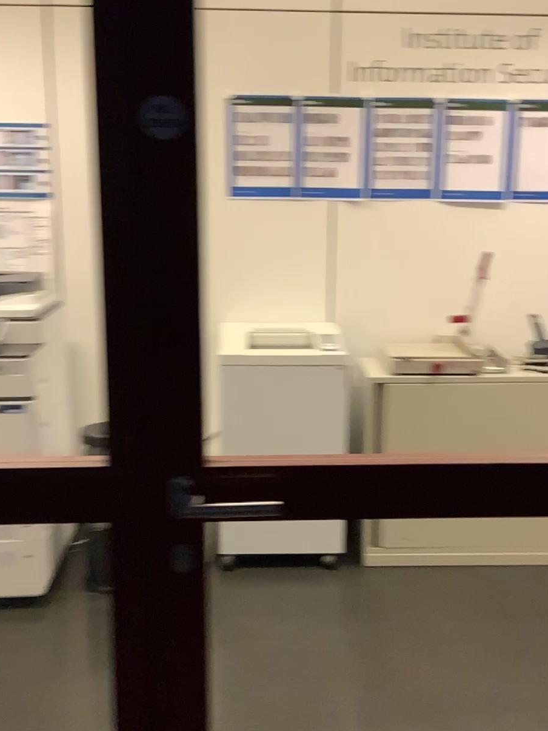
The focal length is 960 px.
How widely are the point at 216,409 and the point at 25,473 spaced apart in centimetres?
222

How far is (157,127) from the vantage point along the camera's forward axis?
4.52ft

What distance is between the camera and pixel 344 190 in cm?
401

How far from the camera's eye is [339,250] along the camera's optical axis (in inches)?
160

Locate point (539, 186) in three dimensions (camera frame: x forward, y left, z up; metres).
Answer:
(4.05, -1.12, 0.75)

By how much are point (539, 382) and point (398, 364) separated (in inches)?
22.0

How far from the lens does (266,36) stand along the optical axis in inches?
153

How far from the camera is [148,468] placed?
4.82 feet

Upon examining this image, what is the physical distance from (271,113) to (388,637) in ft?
6.88

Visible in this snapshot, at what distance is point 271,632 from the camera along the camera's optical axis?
3.31 meters

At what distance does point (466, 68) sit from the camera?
12.9ft

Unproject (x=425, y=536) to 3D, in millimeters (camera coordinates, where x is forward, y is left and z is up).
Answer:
(3815, -604, -683)

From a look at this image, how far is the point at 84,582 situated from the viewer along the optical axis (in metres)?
3.56

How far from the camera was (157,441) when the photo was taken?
4.80 ft

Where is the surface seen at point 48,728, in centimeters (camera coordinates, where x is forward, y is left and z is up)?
(270, 63, -101)

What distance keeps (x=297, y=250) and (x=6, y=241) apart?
1.17 meters
